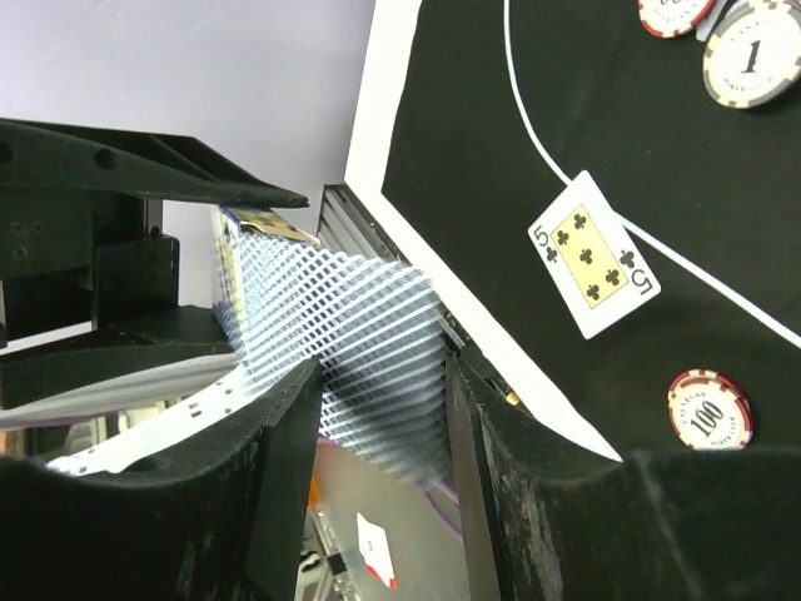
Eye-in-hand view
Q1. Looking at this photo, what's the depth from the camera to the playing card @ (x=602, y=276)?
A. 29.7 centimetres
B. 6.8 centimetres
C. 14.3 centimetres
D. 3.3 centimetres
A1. A

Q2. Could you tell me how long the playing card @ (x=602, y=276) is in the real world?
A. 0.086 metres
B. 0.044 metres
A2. A

